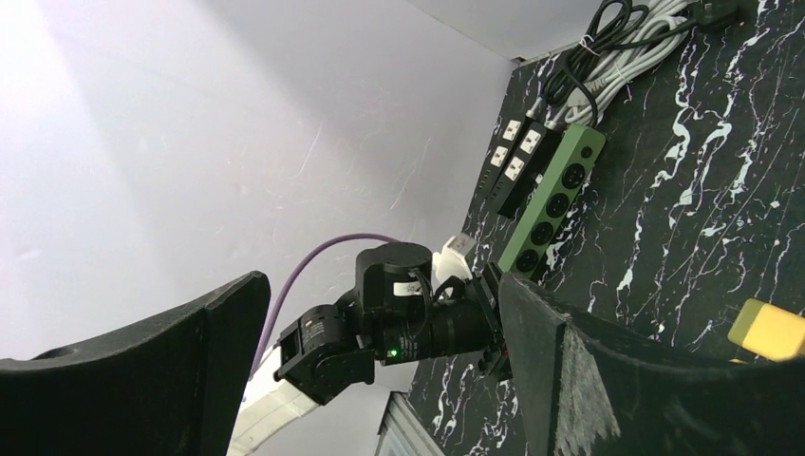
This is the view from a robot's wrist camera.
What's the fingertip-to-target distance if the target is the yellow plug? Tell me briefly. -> The gap from the gripper tips to the yellow plug is around 35 cm.
